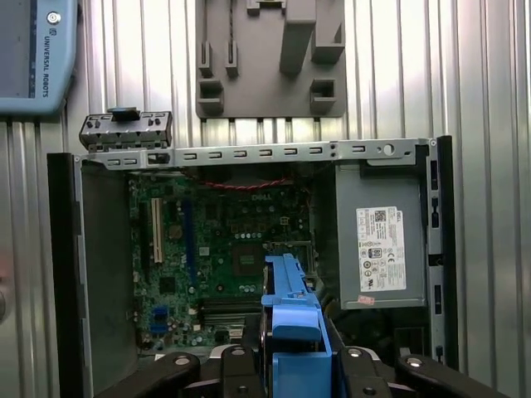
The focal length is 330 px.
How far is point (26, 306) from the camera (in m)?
0.468
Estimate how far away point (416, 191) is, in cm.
30.0
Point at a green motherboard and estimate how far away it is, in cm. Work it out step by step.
Location: (203, 240)
Opposite edges: (132, 262), (312, 256)
Apparent span = sqrt((312 - 132)^2 + (262 - 256)^2) = 180 px
Physical span ≈ 24.3 cm
Depth = focal length * physical span / apparent span = 330 * 24.3 / 180 = 44.5 cm
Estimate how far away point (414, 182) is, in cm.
30.0
